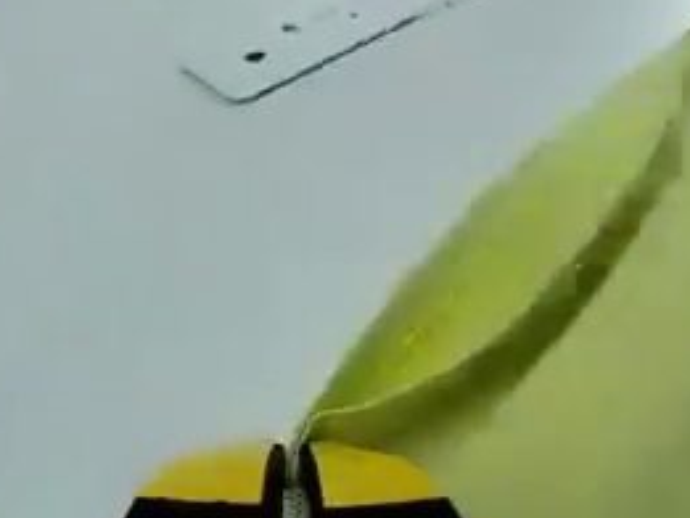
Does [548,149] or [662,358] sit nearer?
[662,358]

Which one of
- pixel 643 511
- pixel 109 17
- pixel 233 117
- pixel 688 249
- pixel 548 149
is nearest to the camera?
pixel 643 511

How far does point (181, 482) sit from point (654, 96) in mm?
252

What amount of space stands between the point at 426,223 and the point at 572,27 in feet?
0.632

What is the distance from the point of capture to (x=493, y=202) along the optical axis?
185 mm

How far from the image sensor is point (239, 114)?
0.241m

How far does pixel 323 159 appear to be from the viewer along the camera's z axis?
0.221 meters

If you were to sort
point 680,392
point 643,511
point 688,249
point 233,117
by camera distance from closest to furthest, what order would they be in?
point 643,511
point 680,392
point 688,249
point 233,117

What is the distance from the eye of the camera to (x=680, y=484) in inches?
4.81

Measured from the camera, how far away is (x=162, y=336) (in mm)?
168

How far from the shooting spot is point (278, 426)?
0.493ft

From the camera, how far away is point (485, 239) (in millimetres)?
172

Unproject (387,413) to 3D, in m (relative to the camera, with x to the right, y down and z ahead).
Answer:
(0.011, 0.039, 0.136)

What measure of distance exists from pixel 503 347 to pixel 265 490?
8.0cm

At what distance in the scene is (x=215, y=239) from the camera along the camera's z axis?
0.195m

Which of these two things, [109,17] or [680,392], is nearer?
[680,392]

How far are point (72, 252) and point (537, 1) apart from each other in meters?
0.310

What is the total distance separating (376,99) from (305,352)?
13.2cm

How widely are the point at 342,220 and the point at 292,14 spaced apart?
168mm

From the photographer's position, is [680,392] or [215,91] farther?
[215,91]

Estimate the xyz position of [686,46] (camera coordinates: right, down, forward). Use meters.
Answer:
(0.207, -0.119, 0.269)

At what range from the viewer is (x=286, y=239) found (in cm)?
19.4

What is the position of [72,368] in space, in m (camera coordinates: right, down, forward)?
(-0.085, 0.036, 0.159)
